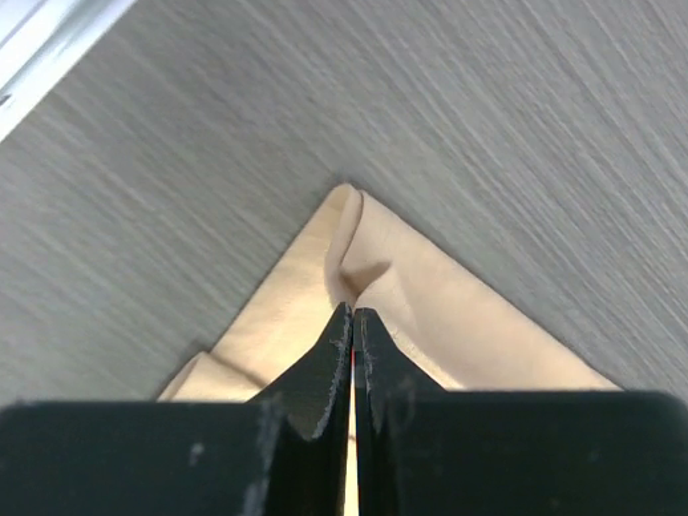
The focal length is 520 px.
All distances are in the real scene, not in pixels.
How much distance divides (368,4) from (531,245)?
143 mm

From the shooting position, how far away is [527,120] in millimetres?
255

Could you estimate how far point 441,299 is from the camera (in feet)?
0.862

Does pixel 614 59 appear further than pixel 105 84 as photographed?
Yes

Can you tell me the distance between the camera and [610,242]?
0.279m

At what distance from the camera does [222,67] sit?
22.2 cm

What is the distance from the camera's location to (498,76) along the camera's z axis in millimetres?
247

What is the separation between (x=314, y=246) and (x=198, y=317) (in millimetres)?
62

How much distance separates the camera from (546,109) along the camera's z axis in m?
0.256

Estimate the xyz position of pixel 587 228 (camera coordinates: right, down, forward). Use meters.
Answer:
(0.131, -0.016, 0.274)

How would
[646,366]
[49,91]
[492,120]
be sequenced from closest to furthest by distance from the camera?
[49,91], [492,120], [646,366]

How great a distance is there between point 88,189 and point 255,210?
0.069m

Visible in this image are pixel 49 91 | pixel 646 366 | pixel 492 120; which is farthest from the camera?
pixel 646 366

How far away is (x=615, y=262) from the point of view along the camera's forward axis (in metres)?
0.282

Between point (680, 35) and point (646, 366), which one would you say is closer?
point (680, 35)

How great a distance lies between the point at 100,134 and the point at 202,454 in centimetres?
21.6

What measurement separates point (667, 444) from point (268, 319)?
0.223 m

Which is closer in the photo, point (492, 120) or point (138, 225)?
point (138, 225)

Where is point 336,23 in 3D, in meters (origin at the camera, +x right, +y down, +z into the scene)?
(-0.003, -0.103, 0.227)

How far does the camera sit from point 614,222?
0.277 metres

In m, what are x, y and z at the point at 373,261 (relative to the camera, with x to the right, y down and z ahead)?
(0.014, 0.001, 0.249)

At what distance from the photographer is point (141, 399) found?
0.244 m
